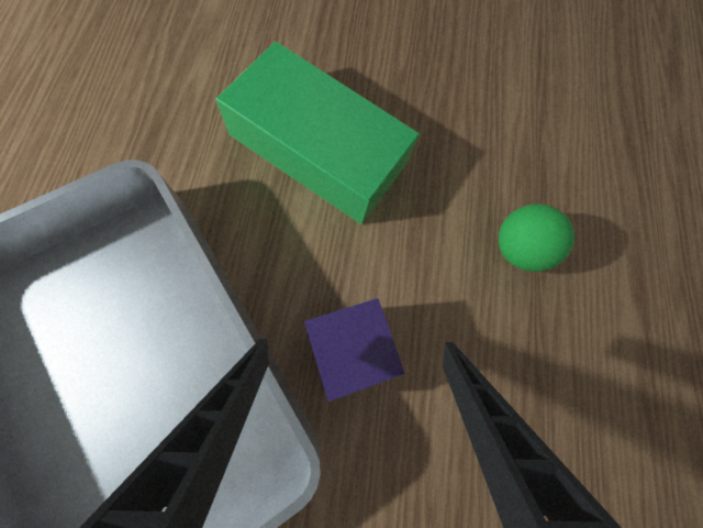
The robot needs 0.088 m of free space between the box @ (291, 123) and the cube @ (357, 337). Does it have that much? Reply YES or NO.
NO.
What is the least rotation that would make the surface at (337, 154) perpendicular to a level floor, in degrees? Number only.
90
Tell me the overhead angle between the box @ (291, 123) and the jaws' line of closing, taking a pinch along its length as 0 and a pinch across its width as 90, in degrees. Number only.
34
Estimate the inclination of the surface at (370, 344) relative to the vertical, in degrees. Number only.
90
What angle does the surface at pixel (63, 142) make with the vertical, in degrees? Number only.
90
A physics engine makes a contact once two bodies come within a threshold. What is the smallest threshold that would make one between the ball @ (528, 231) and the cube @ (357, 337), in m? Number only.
0.092
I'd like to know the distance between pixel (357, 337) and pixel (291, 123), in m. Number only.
0.132
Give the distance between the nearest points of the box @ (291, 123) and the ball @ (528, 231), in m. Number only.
0.076
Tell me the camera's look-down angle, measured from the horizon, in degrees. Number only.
73
